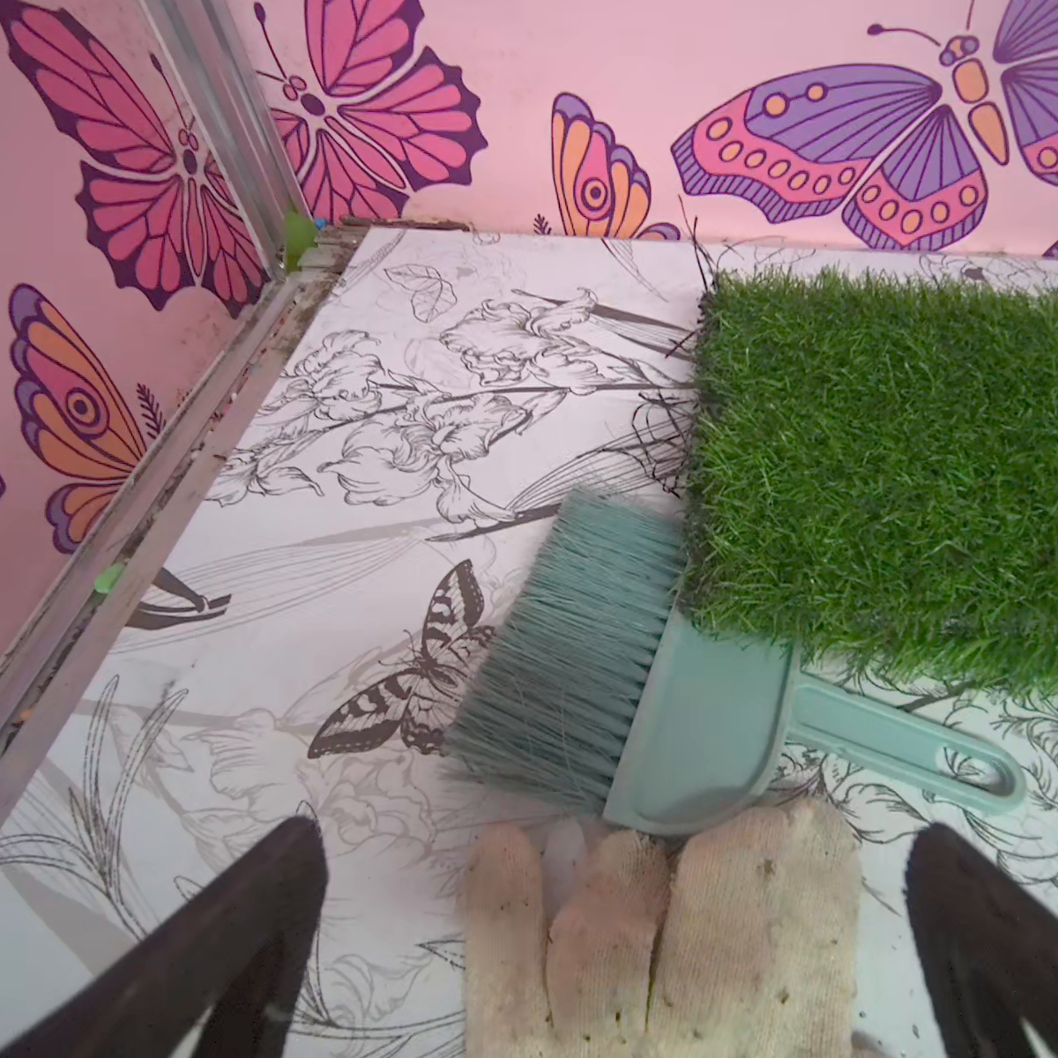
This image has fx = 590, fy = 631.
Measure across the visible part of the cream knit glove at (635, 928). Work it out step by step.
Real span ≈ 12.0 cm
Opposite edges: (465, 928), (855, 928)
Apparent span = 855 - 465 = 390 px
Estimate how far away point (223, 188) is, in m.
0.418
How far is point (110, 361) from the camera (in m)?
0.339
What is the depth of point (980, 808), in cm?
20.2
